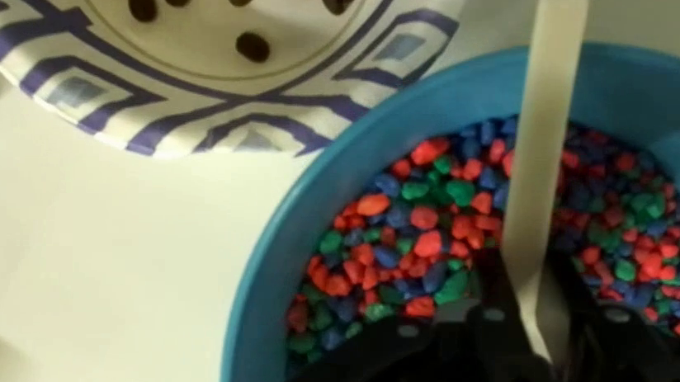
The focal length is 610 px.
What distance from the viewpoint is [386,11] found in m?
0.19

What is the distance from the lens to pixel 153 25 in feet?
0.66

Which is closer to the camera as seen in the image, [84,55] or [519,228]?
[519,228]

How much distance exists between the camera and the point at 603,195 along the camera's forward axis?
0.17m

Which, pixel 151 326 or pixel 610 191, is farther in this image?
pixel 151 326

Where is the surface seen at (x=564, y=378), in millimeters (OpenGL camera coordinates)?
(52, -43, -133)

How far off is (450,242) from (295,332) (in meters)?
0.05

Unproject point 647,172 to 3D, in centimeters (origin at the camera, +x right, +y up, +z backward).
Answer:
(9.4, 0.6, -17.6)

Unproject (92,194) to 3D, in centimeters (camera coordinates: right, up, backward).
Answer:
(-8.0, -0.2, -20.9)

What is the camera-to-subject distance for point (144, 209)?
0.688 feet

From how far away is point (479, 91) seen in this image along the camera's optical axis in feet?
0.50

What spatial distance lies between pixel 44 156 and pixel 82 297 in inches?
1.88

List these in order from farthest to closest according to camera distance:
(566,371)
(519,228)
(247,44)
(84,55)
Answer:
(247,44) → (84,55) → (519,228) → (566,371)

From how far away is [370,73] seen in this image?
17.2cm

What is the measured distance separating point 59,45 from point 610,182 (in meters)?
0.16

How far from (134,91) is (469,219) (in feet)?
0.33

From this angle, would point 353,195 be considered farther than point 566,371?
Yes

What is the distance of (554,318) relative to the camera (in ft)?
0.47

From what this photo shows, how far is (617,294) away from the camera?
17.5 cm

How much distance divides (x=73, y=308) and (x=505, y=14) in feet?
0.58

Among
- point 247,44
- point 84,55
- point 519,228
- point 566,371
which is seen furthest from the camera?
point 247,44

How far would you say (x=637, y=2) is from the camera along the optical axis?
0.20 m

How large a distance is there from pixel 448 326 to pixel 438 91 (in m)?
0.06
